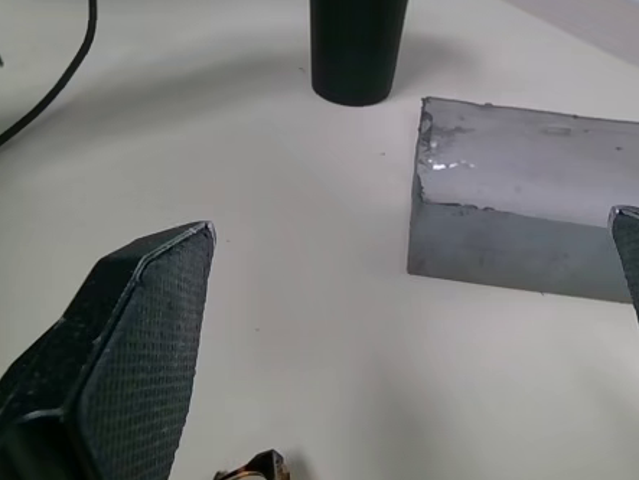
How far away from the viewer does pixel <537, 185> sit? Roughly is fine.
=> From the lens, pixel <537, 185> is about 32 centimetres away.
i need the depth for pixel <166, 407>
Roughly is fine.
=> The z-distance from the camera to pixel <166, 407> is 8 centimetres.
Given 30 centimetres, is pixel <486, 467> nearer the camera than that? True or false?
=> true
